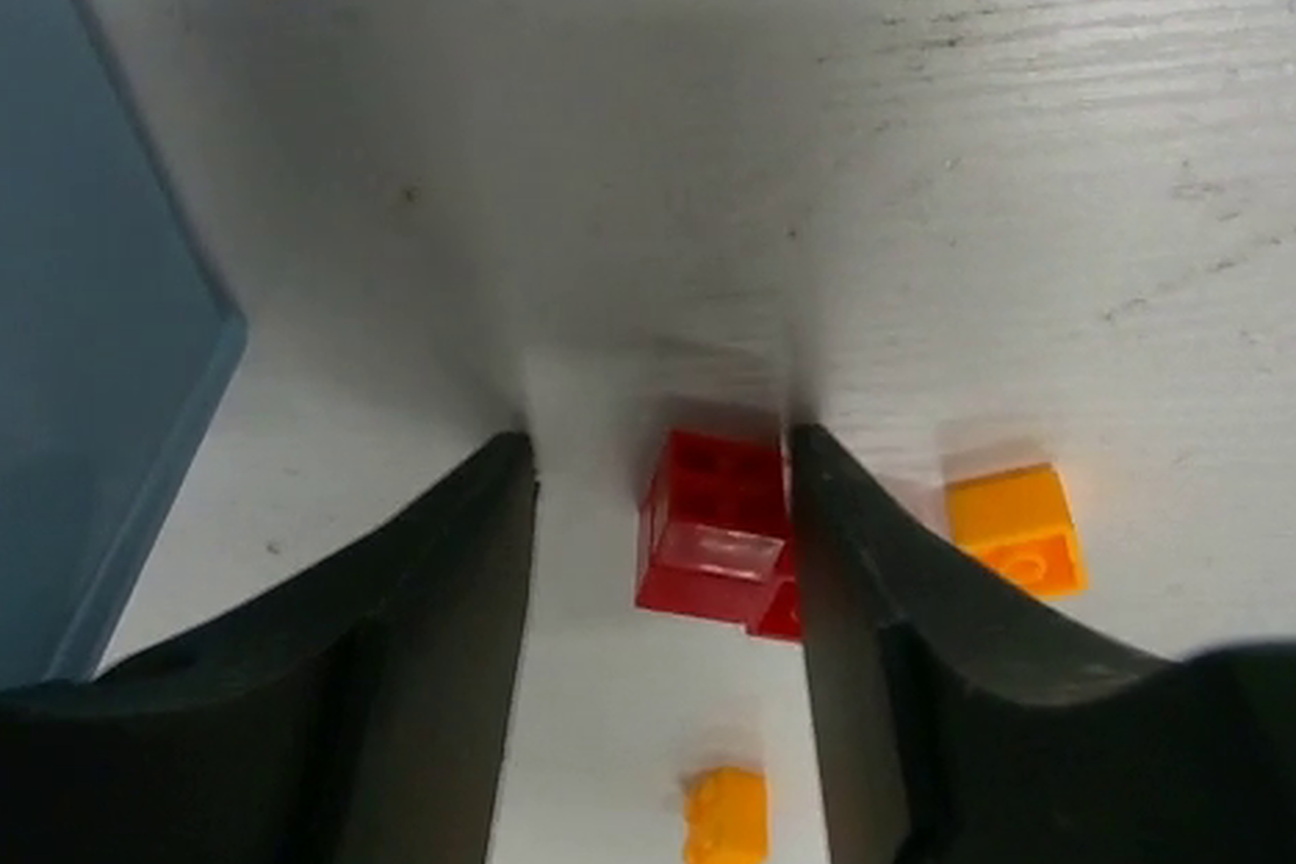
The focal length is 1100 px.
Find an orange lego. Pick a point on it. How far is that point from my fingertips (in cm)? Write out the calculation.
Where the fingertips would meet: pixel (662, 451), depth ≈ 14.9 cm
Orange lego: pixel (729, 798), depth ≈ 20.9 cm
Forward = object depth − fingertip depth = 20.9 − 14.9 = 6.0 cm
Right of the fingertips ≈ 1.1 cm
Down from the fingertips ≈ 7.4 cm
Straight-line distance = √(forward² + right² + down²) = √(6.0² + 1.1² + 7.4²) = 9.6 cm
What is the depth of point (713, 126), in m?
0.12
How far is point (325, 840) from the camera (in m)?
0.07
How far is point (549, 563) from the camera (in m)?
0.17
